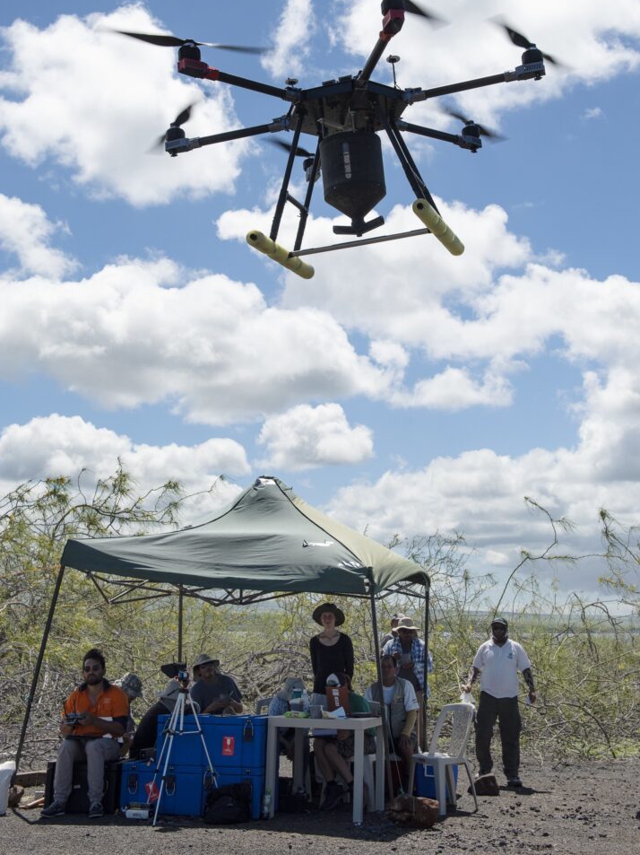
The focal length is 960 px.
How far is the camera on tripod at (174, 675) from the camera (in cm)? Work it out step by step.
Edges: (161, 665), (187, 687)
True span ≈ 26.2 cm
Span in the image = √((187 − 161)² + (687 − 665)²) = 34 px
Depth = focal length × true span / span in the image = 960 × 26.2 / 34 = 739.8 cm
